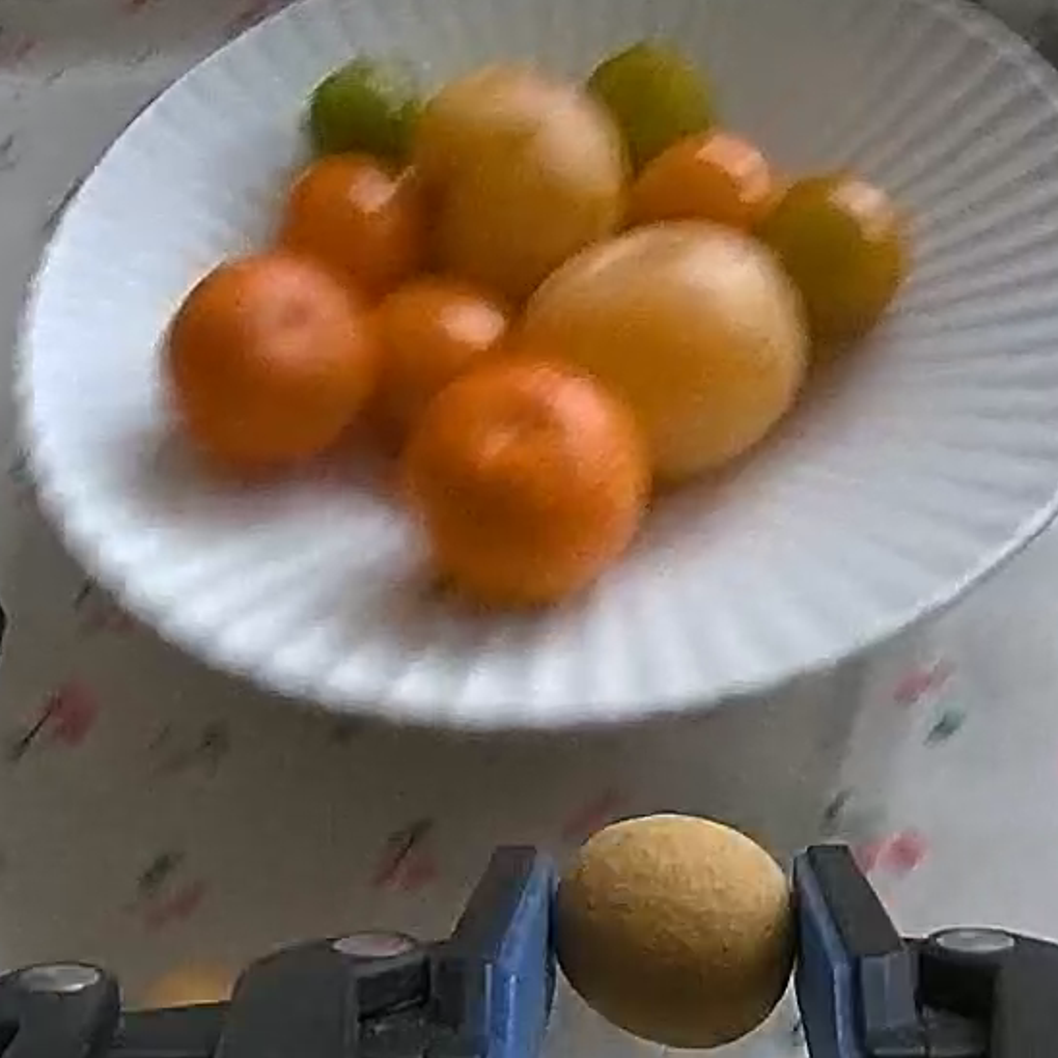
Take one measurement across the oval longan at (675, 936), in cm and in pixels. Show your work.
Real span ≈ 2.4 cm
Edge pixels: (675, 815), (675, 1049)
Apparent span = 1049 − 815 = 234 px
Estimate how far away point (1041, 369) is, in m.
0.24
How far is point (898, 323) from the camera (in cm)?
27.2
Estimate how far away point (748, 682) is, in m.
0.20
